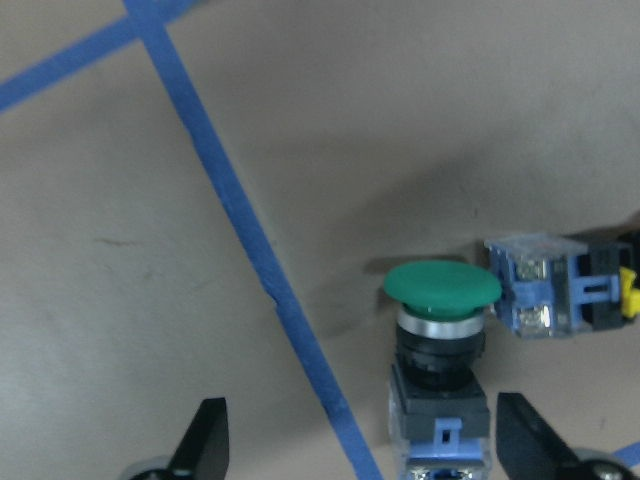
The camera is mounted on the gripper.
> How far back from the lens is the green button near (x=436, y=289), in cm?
14.8 cm.
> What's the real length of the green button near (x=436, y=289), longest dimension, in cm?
3.7 cm.
